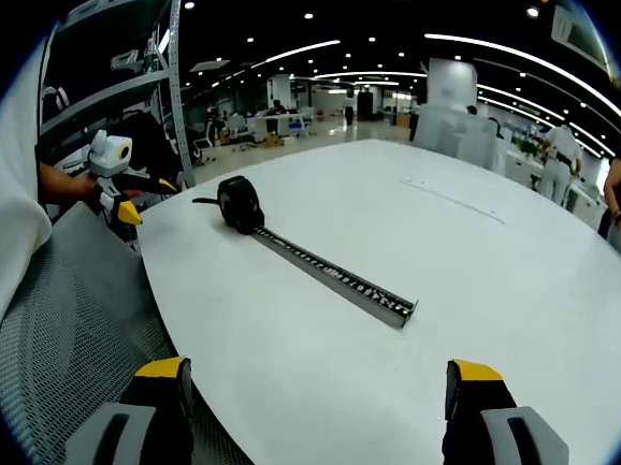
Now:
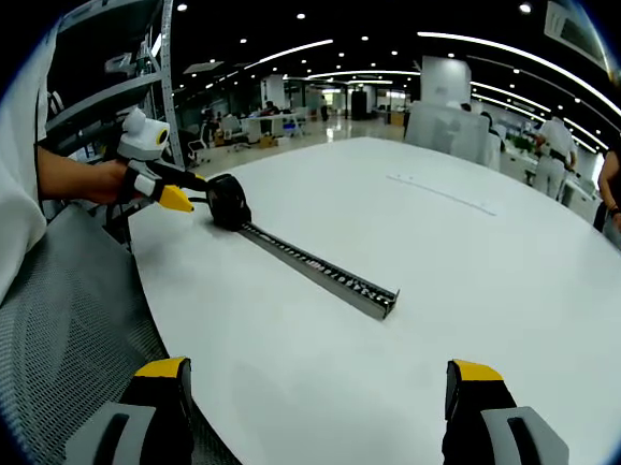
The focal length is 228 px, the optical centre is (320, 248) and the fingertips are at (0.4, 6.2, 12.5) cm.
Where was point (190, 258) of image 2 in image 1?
[201, 259]
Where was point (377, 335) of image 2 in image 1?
[392, 343]
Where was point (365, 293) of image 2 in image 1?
[384, 302]
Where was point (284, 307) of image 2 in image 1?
[295, 312]
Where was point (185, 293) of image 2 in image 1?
[194, 294]
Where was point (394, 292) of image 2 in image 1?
[413, 302]
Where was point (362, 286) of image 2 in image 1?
[381, 295]
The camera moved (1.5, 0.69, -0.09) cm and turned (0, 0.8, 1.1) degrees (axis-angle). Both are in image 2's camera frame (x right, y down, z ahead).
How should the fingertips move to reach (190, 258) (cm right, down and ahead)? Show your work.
In image 1: (201, 259)
Lens distortion: too large to triangulate
Depth ≈ 28.8 cm
Right of the camera ≈ -18.5 cm
Down from the camera ≈ 1.4 cm
Offset = (right, down, depth) - fingertips = (-18.5, 1.4, 28.8) - (0.4, 6.2, 12.5) = (-18.9, -4.8, 16.3) cm
Between the fingers? no
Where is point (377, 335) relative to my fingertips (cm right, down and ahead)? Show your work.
In image 1: (392, 343)
Lens distortion: too large to triangulate
Depth ≈ 19.1 cm
Right of the camera ≈ 5.2 cm
Down from the camera ≈ 7.9 cm
Offset = (right, down, depth) - fingertips = (5.2, 7.9, 19.1) - (0.4, 6.2, 12.5) = (4.8, 1.7, 6.6) cm
Between the fingers? no
